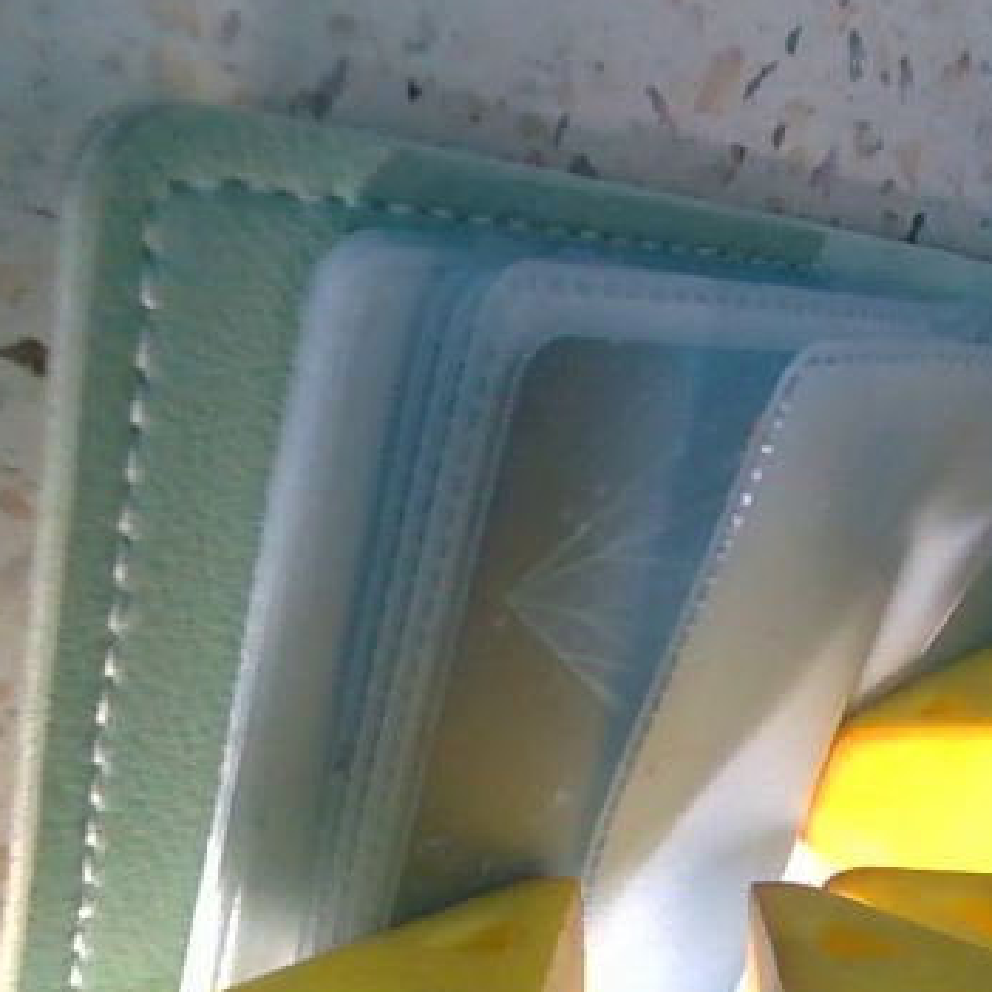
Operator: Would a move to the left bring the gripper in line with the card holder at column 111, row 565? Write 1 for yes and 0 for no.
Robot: 1
